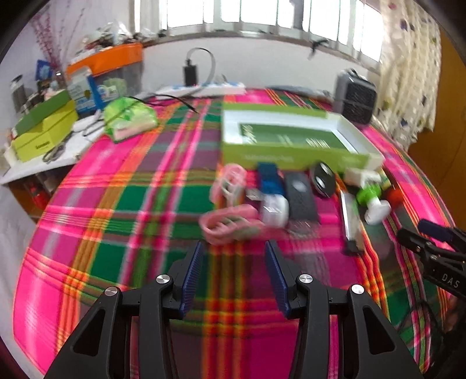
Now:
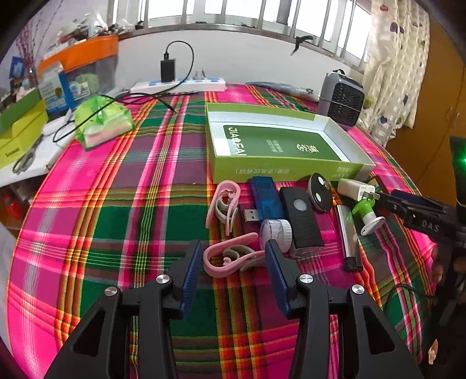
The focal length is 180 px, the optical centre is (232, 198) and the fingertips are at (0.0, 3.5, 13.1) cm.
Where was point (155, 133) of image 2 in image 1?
[176, 129]
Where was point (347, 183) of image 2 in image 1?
[352, 172]
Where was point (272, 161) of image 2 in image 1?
[277, 149]
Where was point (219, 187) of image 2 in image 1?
[227, 170]
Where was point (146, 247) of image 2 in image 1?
[158, 217]
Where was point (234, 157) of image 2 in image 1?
[240, 144]
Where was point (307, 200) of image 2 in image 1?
[308, 183]
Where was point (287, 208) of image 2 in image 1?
[286, 188]
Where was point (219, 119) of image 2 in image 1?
[234, 117]
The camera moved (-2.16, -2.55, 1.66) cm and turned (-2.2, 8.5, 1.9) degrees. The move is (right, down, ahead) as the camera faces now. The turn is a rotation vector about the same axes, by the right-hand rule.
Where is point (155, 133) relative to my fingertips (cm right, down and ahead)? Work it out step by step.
Match in image 1: (176, 129)
Lens distortion: too large to triangulate
Estimated depth ≈ 24.3 cm
Right of the camera ≈ -11.8 cm
Down from the camera ≈ -9.9 cm
From the fingertips = (right, down, depth) − fingertips = (-11.8, -9.9, 24.3) − (0.0, 3.5, 13.1) = (-11.8, -13.4, 11.2) cm
Would the fingertips close on that exact spot? no
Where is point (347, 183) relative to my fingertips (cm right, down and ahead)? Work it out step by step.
Match in image 1: (352, 172)
Lens distortion: large, but it mostly cancels out here
Without the rotation = (352, 172) rotated by (2.2, -8.5, -1.9) degrees = (316, 164)
Shift in x = 316 − 347 = -31 px
Pixels from centre = 316 − 232 = 84 px
Depth = (focal length × move right − pixels from centre × move ahead) ÷ shift = (180 × (-2.16) − 84 × 1.66) ÷ (-31) = (-388.8 − 139.44) ÷ (-31) = -528.24 ÷ (-31) = 17.0 cm
Right of the camera ≈ 12.8 cm
Down from the camera ≈ -1.6 cm
From the fingertips = (right, down, depth) − fingertips = (12.8, -1.6, 17.0) − (0.0, 3.5, 13.1) = (12.8, -5.1, 3.9) cm
Would the fingertips close on that exact spot? no
